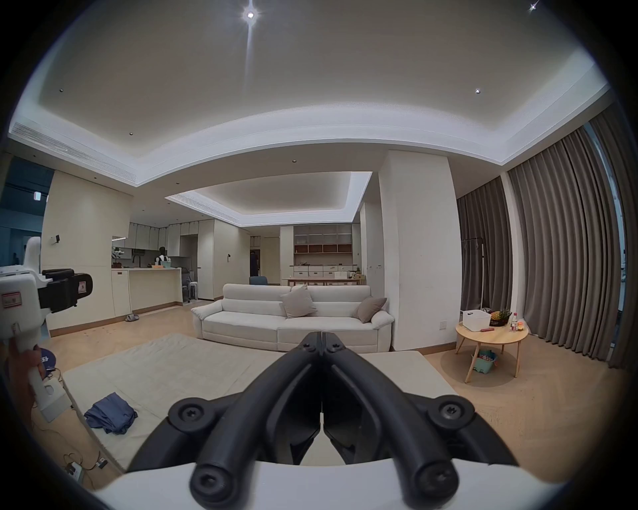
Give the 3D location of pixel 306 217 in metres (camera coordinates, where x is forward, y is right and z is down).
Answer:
(5.412, -0.356, -1.097)

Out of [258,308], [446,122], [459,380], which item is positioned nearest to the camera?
[459,380]

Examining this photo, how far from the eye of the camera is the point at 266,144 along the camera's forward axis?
183.1cm

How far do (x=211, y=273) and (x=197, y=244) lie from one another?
1.17 metres

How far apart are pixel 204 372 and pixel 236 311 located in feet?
6.48

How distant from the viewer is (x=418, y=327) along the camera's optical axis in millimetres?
1778

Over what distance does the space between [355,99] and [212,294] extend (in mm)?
5423

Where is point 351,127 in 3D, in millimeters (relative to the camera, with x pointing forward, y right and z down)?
(1754, 357, -1396)

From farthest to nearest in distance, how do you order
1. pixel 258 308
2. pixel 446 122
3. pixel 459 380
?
pixel 258 308
pixel 446 122
pixel 459 380

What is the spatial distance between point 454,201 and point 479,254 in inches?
67.77

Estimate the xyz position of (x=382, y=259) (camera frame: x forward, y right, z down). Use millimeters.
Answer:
(3789, 1325, 77)

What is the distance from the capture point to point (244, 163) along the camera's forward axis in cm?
213.0

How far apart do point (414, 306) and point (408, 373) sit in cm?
110.0

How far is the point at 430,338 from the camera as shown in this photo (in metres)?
1.76

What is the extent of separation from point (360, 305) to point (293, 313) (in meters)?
0.90

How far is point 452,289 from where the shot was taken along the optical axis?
1757mm

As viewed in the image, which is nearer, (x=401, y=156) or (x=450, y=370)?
(x=450, y=370)

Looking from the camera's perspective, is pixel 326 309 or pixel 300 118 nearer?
pixel 300 118

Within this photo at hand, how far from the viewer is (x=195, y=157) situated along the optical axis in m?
1.92

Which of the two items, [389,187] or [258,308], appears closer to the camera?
[389,187]

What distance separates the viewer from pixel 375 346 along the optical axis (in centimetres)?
191.0

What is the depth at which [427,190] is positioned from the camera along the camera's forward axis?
1812mm

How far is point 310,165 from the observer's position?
2310 mm
